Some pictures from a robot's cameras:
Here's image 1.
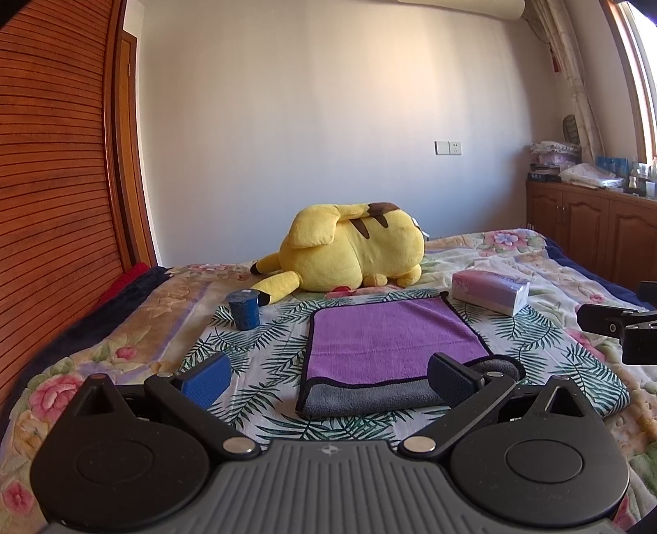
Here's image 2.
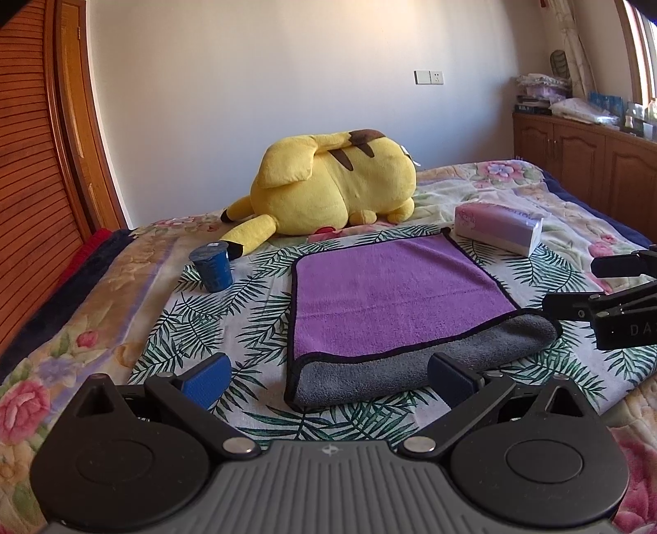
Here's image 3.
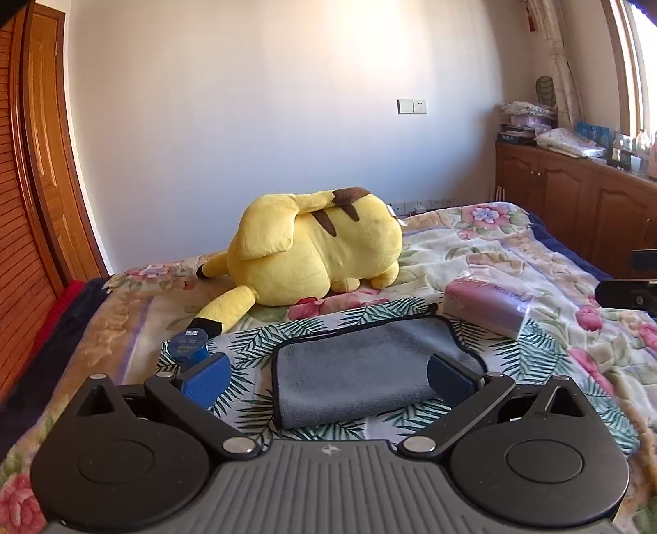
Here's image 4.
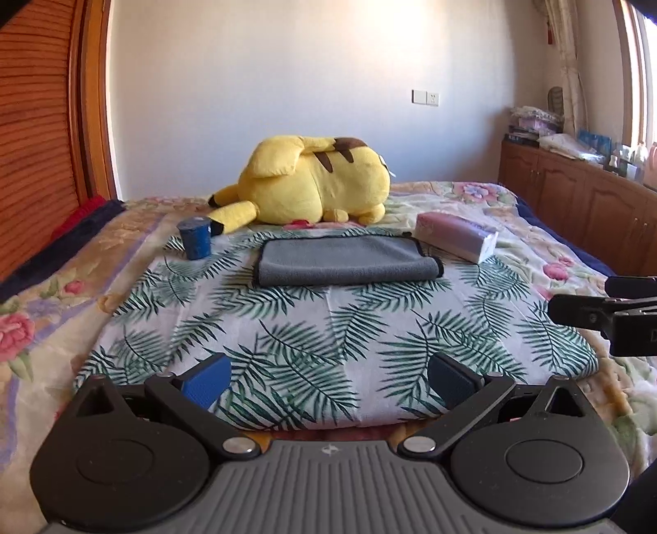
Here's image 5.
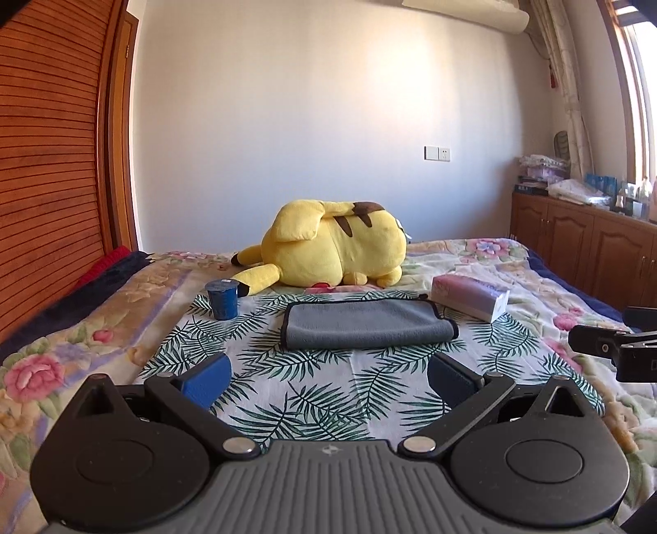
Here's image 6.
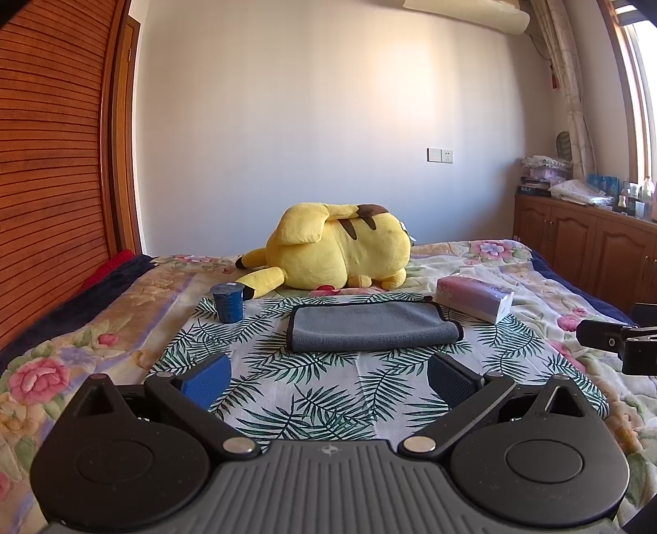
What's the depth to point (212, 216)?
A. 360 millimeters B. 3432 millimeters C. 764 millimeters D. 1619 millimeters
D
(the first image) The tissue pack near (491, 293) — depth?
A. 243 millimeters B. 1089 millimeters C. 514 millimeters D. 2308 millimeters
C
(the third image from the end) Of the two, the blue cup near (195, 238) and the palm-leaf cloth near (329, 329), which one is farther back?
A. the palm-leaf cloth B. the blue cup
B
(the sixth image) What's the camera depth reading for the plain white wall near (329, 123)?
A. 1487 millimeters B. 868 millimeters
A
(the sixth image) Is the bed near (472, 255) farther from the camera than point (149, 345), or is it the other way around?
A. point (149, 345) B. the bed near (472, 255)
B
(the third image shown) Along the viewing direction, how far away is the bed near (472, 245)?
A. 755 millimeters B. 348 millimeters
A
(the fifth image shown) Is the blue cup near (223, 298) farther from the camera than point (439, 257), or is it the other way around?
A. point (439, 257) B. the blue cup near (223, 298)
A
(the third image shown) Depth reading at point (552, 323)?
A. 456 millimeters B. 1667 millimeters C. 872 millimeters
A
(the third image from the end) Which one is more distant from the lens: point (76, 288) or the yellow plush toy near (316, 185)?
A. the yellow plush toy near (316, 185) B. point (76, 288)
A
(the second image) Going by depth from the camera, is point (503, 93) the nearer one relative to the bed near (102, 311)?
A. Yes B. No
B
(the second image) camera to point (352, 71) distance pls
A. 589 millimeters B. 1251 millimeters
B
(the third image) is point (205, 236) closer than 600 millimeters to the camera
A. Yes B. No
B
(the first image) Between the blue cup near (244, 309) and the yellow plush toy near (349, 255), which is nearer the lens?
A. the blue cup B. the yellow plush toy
A
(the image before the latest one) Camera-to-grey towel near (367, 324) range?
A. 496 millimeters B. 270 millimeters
A
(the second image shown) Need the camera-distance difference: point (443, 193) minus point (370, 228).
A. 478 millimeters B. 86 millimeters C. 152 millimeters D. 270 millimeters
C
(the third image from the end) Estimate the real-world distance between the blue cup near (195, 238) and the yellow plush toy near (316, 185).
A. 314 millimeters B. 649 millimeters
A
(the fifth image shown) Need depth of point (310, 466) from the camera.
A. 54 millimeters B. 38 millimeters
A
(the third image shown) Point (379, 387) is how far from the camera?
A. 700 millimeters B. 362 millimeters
B
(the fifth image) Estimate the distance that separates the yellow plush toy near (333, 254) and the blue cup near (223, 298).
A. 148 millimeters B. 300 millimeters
B
